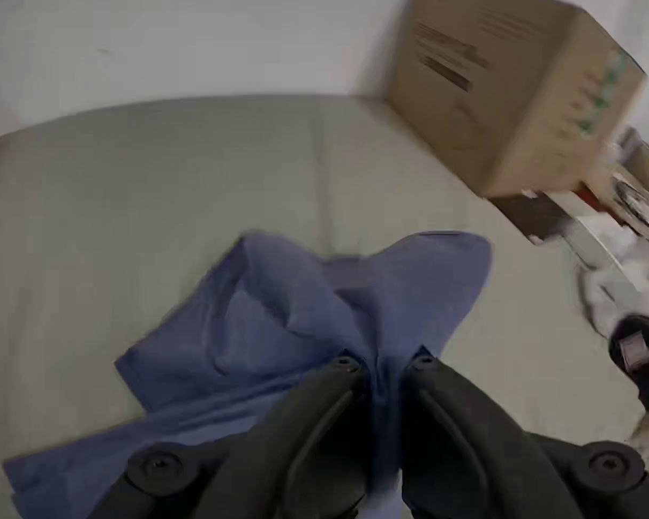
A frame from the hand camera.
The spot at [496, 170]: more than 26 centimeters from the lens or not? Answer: Yes
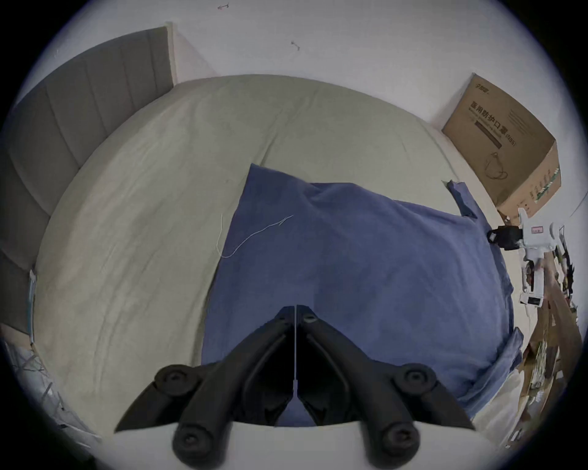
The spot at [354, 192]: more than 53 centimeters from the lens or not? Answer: No
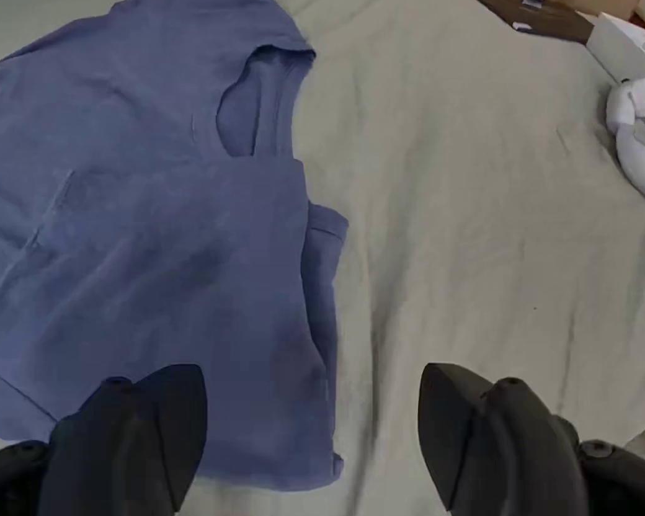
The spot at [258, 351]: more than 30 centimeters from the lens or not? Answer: No
